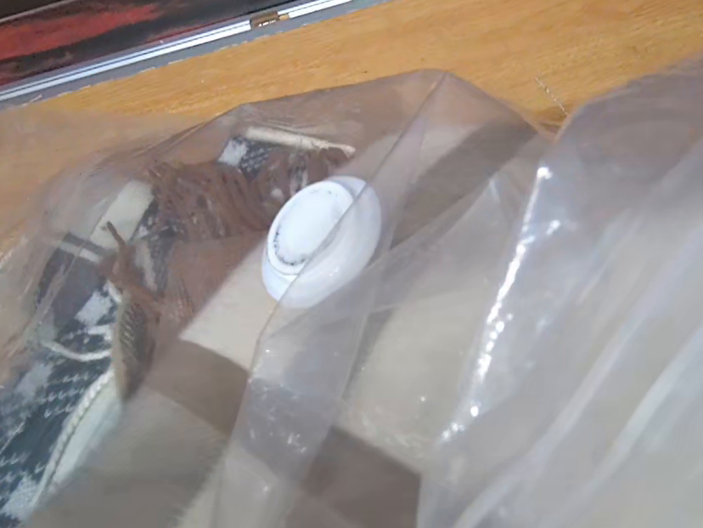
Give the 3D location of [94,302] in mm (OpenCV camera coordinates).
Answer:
(-126, 20, 291)

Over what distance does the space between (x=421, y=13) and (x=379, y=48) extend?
0.148 ft

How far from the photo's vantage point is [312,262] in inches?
7.64

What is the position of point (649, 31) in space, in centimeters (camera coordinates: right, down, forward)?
(21.1, -15.1, 41.1)

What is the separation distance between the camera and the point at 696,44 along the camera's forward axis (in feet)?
1.31

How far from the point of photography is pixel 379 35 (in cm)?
45.9

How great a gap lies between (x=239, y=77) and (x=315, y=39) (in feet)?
0.21

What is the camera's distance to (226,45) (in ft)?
1.59

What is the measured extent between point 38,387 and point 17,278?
0.12m

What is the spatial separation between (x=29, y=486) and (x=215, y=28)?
1.233ft

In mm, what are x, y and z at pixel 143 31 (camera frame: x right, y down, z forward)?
(-173, -180, 519)

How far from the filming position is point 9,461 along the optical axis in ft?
0.87

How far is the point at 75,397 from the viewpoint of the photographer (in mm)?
269

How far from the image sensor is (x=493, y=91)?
410 millimetres

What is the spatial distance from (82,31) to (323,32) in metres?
0.20

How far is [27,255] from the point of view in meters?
0.39

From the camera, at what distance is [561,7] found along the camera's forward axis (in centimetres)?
43.9
